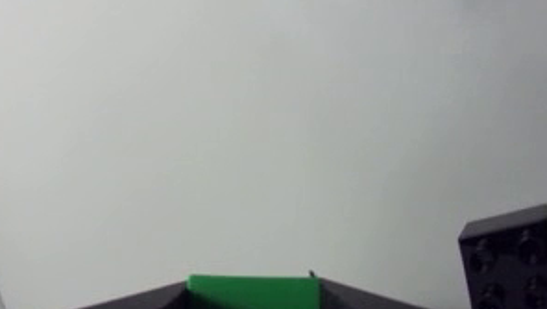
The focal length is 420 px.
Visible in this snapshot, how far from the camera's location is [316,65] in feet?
0.54

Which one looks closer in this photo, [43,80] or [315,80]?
[315,80]

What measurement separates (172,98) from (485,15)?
15.6 cm

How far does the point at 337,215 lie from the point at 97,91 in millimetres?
181

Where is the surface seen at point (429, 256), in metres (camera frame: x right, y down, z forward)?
(0.059, 0.037, 0.147)

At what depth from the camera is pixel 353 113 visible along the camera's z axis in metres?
0.16

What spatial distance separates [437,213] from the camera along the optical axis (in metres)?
0.14

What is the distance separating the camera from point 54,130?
11.99 inches

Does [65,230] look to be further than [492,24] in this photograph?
Yes

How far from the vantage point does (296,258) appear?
0.18 m

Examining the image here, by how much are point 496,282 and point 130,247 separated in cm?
22.2

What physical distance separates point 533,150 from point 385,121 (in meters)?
0.06

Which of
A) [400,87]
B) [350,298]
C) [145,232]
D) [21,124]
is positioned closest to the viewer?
[350,298]

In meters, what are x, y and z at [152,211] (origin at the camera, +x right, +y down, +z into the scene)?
(-0.072, 0.034, 0.240)

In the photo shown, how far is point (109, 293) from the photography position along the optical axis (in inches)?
11.42

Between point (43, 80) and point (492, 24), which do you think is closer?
point (492, 24)

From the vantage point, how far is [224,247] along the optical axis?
0.21m

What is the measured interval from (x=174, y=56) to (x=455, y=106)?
140 millimetres

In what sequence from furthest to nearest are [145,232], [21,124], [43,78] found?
[21,124] > [43,78] > [145,232]

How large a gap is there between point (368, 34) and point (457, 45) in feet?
0.11

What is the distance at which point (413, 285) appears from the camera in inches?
5.98

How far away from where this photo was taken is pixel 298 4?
0.539 ft

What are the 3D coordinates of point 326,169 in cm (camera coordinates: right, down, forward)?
(2.1, 0.6, 16.8)
